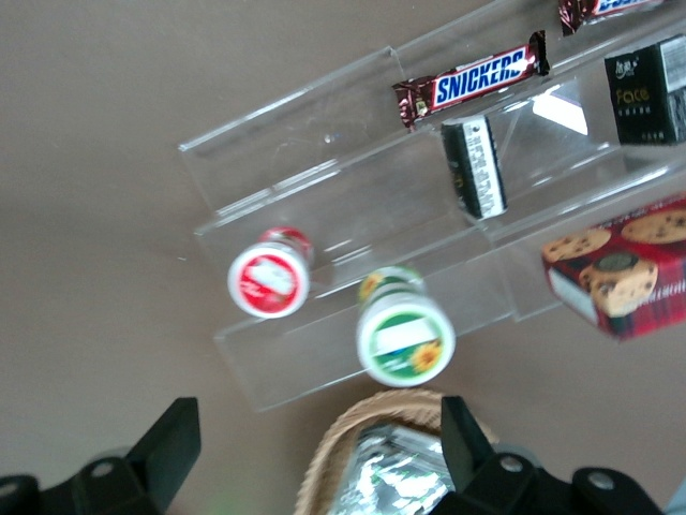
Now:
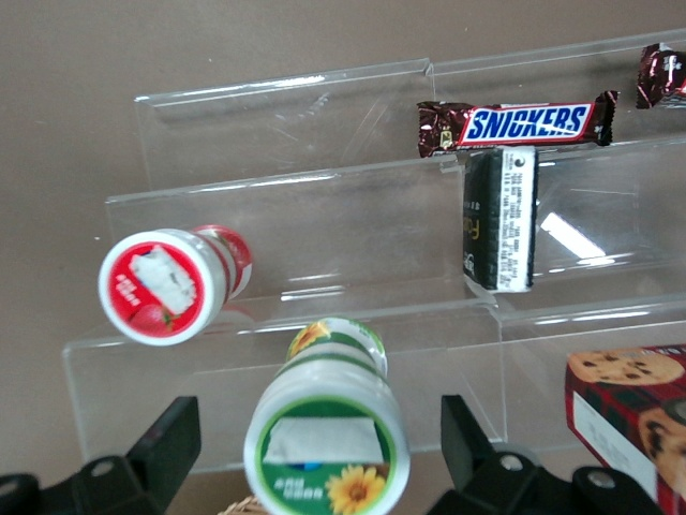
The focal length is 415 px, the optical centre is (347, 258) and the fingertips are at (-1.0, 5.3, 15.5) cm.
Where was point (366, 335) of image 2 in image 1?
[406, 272]
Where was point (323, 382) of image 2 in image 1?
[392, 307]
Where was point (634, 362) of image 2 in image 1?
[581, 240]
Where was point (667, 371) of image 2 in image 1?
[599, 241]
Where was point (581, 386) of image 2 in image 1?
[550, 265]
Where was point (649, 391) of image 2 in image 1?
[586, 257]
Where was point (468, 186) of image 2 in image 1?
[447, 149]
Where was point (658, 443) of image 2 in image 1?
[589, 286]
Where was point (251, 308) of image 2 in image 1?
[319, 277]
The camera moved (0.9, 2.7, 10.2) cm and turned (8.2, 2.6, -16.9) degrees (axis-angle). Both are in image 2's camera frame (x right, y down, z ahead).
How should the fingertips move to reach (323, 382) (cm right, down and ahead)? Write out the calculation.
Same point in image 1: (392, 307)
Lens distortion: small
Without the rotation = (392, 307) rotated by (-8.2, -2.6, 16.9) degrees = (349, 376)
Disparity in x = 349 - 323 = 26 px
Pixels from centre = 349 - 347 = 2 px
Depth = (focal length · move right - pixels from centre · move ahead) / disparity = (415 · 0.9 - 2 · 10.2) / 26 = (373.5 - 20.4) / 26 = 353.1 / 26 = 13.6 cm
Right of the camera = (x - centre x) · depth / focal length = (323 - 347) · 13.6 / 415 = -0.8 cm
Down from the camera = (y - centre y) · depth / focal length = (382 - 258) · 13.6 / 415 = 4.1 cm
Offset = (right, down, depth) - fingertips = (-0.8, 4.1, 13.6) - (-1.0, 5.3, 15.5) = (0.2, -1.2, -1.9) cm
If I closed now, would that point be between the fingertips? maybe
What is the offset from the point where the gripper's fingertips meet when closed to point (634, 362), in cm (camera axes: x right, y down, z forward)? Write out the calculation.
Same point in image 1: (581, 240)
Lens distortion: small
Without the rotation = (581, 240) rotated by (-8.2, -2.6, 16.9) degrees = (547, 364)
Disparity in x = 547 - 634 = -87 px
Pixels from centre = 547 - 347 = 200 px
Depth = (focal length · move right - pixels from centre · move ahead) / disparity = (415 · 0.9 - 200 · 10.2) / (-87) = (373.5 - 2040) / (-87) = -1666.5 / (-87) = 19.2 cm
Right of the camera ≈ 13.4 cm
Down from the camera ≈ 4.9 cm
Offset = (right, down, depth) - fingertips = (13.4, 4.9, 19.2) - (-1.0, 5.3, 15.5) = (14.4, -0.4, 3.7) cm
If I closed now, would that point be between the fingertips? no
